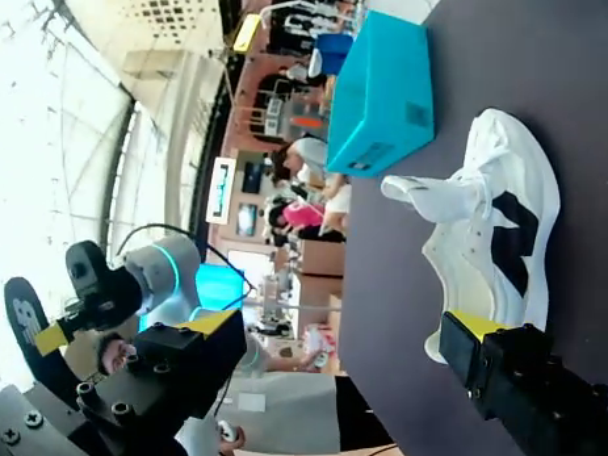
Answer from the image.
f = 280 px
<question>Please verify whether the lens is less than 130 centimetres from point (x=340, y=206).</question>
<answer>No.</answer>
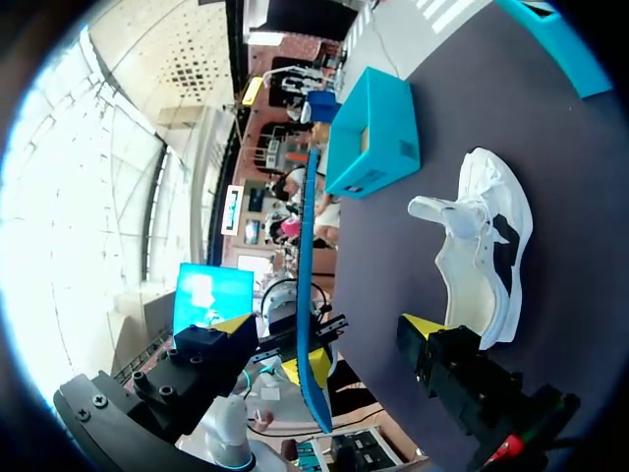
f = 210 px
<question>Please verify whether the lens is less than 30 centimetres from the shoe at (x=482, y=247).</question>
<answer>Yes.</answer>
